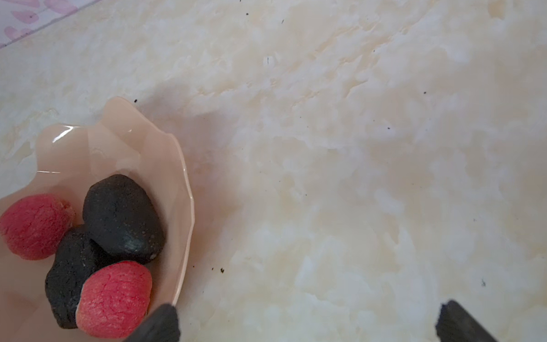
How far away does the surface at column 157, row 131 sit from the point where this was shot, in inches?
Roughly 11.6 inches.
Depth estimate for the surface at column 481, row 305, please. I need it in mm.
The camera is 204 millimetres from the surface at column 481, row 305.
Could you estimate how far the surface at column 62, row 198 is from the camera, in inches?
The depth is 14.1 inches.
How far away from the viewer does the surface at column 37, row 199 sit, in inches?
About 12.7 inches from the camera.
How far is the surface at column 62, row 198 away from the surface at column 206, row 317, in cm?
The distance is about 20.3 centimetres.
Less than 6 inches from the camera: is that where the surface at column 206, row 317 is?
no
